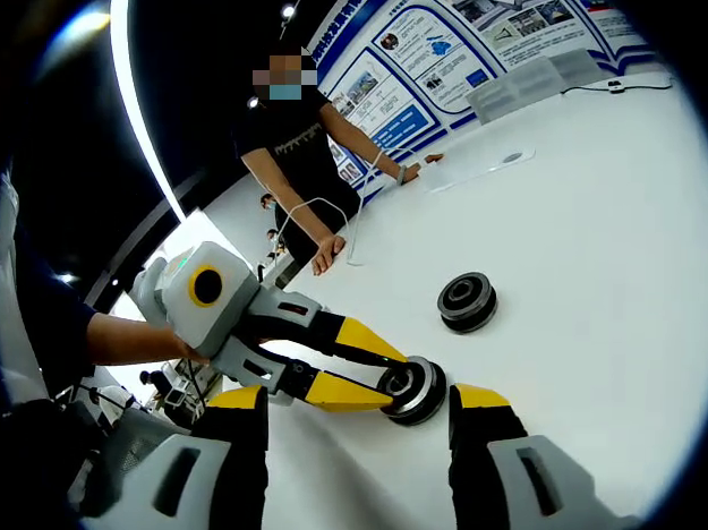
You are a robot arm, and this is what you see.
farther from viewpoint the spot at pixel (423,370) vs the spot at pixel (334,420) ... The spot at pixel (334,420).
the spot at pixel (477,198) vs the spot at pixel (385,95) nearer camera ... The spot at pixel (477,198).
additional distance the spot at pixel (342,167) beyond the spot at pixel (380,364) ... 284.5 centimetres.
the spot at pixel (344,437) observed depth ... 13.8 centimetres.
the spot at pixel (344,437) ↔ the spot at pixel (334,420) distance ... 2.3 centimetres.
